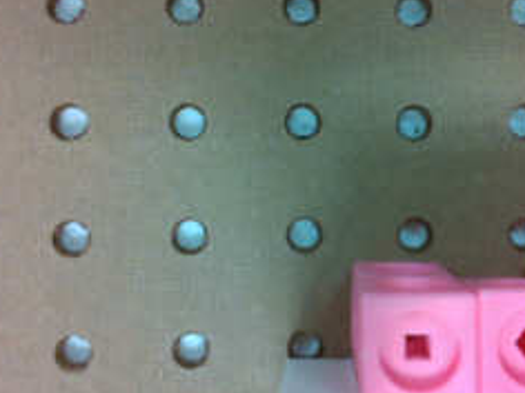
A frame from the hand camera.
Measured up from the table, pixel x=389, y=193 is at 0.0 cm.
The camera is 15.3 cm above the table.
